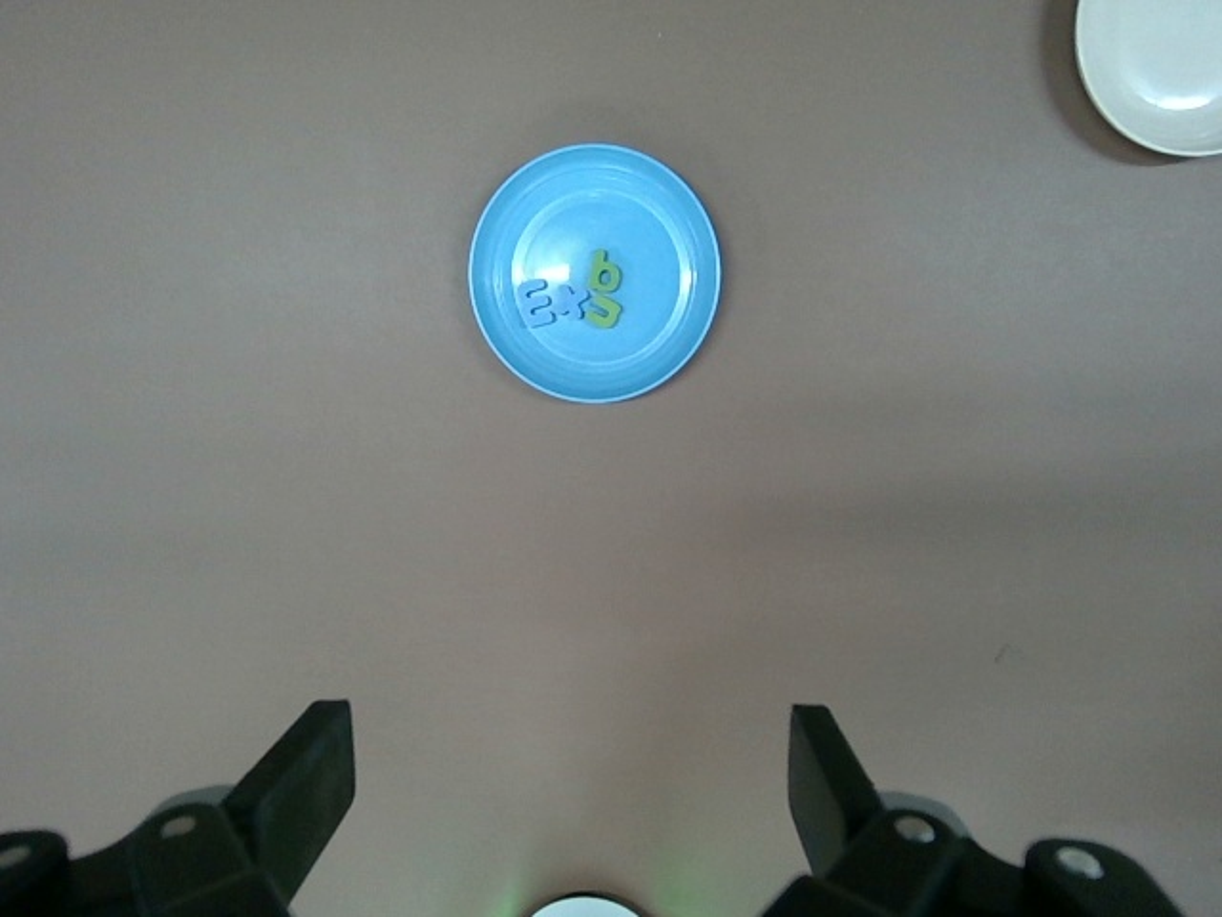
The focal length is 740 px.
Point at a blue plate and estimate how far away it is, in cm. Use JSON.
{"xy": [596, 262], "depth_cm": 60.0}
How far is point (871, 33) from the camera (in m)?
0.569
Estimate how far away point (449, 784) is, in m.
0.701
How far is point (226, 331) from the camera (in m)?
0.623
